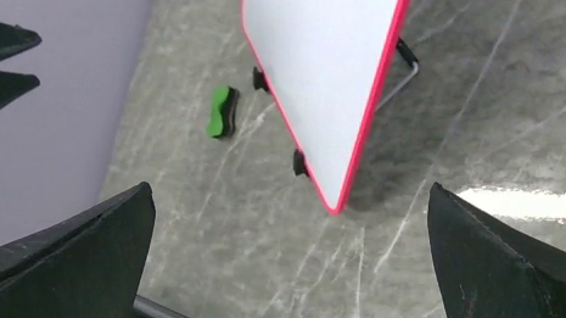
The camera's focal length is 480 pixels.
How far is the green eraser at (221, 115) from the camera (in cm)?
68.3
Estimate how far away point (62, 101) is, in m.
0.843
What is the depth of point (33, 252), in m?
0.091
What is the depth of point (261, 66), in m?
0.604
